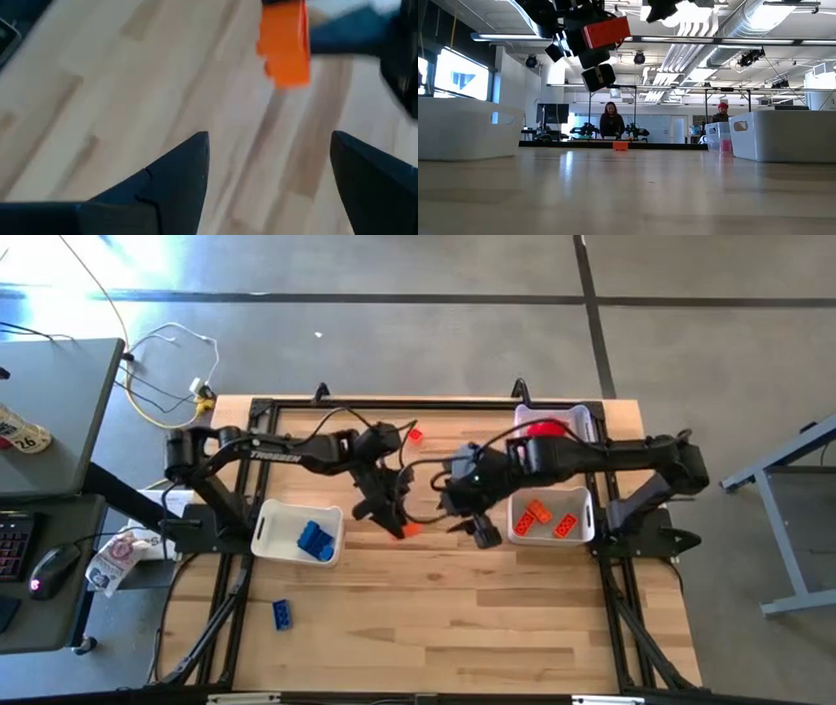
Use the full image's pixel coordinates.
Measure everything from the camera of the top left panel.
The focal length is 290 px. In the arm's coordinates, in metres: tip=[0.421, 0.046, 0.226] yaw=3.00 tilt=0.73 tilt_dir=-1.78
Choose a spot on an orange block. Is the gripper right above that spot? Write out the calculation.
Orange block: at (285, 43)
Going straight down, the gripper lands at: (244, 185)
Error right in the image ≈ 0.009 m
Error up in the image ≈ 0.053 m
Image right, in the arm's axes = (cos(yaw), sin(yaw)) = (cos(3.00), sin(3.00)) = (-0.990, 0.141)
Image up, in the arm's axes = (-sin(yaw), cos(yaw)) = (-0.141, -0.990)
Move = error right × image right + error up × image up = 0.009 × (-0.990, 0.141) + 0.053 × (-0.141, -0.990) = (-0.016, -0.051) m
Goal = tip + move = (0.421, 0.046) + (-0.016, -0.051) = (0.405, -0.005) m
Distance to move = √((-0.016)² + (-0.051)²) = 0.053 m
Lined up (within 0.02 m)? 0.053 ≥ 0.02, so no
